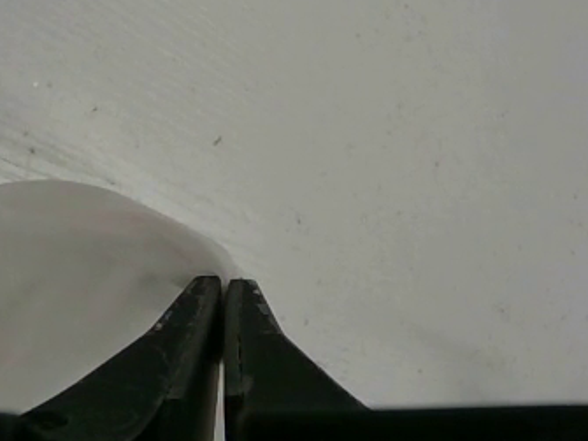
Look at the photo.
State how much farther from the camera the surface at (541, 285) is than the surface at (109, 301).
0.219 metres

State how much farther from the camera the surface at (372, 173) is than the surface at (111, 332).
0.112 metres

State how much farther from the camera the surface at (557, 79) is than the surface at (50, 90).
0.252 metres

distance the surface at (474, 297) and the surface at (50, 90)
0.267 metres

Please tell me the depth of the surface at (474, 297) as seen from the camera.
0.398 metres

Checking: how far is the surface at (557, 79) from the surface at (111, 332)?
0.374 metres

